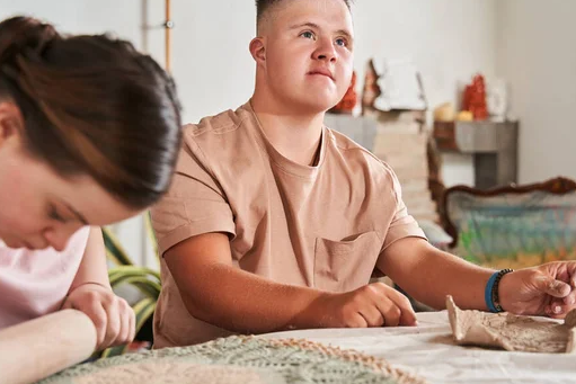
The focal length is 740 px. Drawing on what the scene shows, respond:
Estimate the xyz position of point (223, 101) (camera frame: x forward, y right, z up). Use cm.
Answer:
(396, -34, 48)

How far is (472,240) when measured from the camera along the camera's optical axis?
2.87m

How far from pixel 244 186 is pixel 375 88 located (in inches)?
138

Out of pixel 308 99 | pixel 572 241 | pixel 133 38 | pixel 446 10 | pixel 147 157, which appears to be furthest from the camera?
pixel 446 10

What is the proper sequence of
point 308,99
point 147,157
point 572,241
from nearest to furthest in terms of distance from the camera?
point 147,157, point 308,99, point 572,241

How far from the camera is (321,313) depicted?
1.12 m

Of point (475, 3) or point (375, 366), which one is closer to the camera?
point (375, 366)

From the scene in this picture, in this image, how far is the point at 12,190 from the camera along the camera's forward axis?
2.56 ft

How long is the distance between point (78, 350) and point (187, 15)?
317 cm

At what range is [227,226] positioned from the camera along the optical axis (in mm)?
1326

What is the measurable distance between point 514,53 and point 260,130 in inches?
170

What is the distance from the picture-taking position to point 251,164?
142cm

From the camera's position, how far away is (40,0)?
3.20 meters

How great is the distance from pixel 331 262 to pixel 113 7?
8.04 feet

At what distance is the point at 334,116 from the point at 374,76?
544mm

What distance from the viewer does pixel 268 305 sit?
1170 millimetres

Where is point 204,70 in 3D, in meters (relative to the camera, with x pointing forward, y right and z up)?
(3.87, -0.44, 0.64)

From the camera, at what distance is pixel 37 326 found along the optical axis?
81cm

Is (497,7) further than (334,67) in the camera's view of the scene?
Yes

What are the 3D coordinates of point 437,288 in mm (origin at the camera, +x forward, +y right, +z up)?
(1408, 284, -184)

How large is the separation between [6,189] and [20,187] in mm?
18

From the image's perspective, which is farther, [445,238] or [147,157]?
[445,238]

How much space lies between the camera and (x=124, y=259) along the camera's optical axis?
3096 mm
